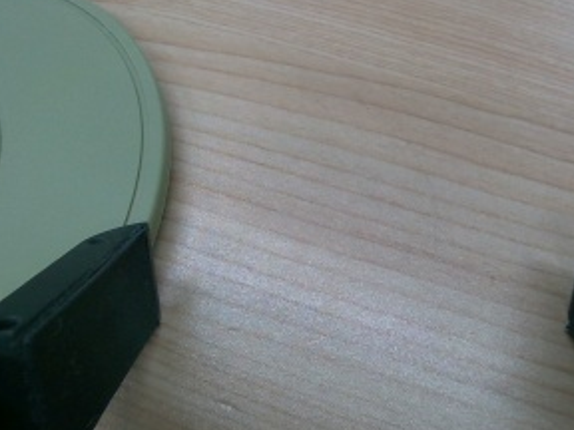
Of the two, the spot at pixel <244, 421> and the spot at pixel <258, 168>, which one is farther back?

the spot at pixel <258, 168>

Give me the depth of the spot at pixel <487, 297>. Use m.

0.094 m

From the camera's point of view, is the spot at pixel <16, 40> or the spot at pixel <489, 315> farther away?

the spot at pixel <16, 40>

